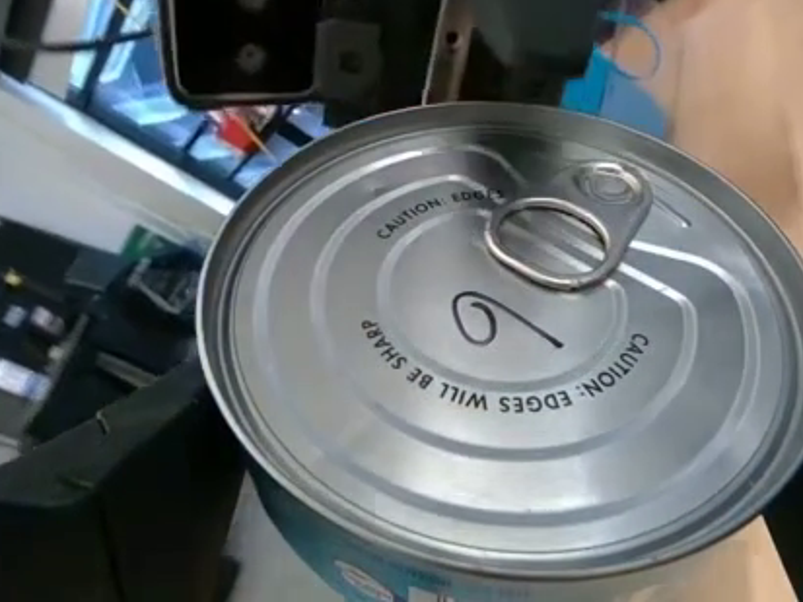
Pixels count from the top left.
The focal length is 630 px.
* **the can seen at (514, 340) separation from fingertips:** 1.1 inches.
